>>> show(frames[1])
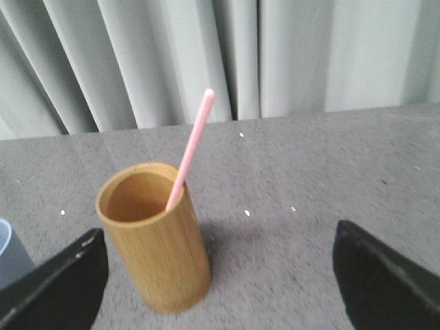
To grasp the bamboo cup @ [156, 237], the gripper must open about 7.2 cm.
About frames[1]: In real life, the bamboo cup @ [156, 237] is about 14.9 cm long.
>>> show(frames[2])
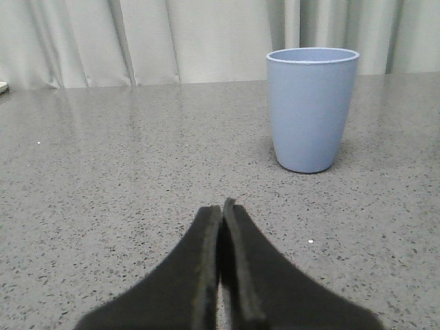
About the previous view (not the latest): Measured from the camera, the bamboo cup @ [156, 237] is 27.4 cm away.
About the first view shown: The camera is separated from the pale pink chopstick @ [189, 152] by 27.3 cm.
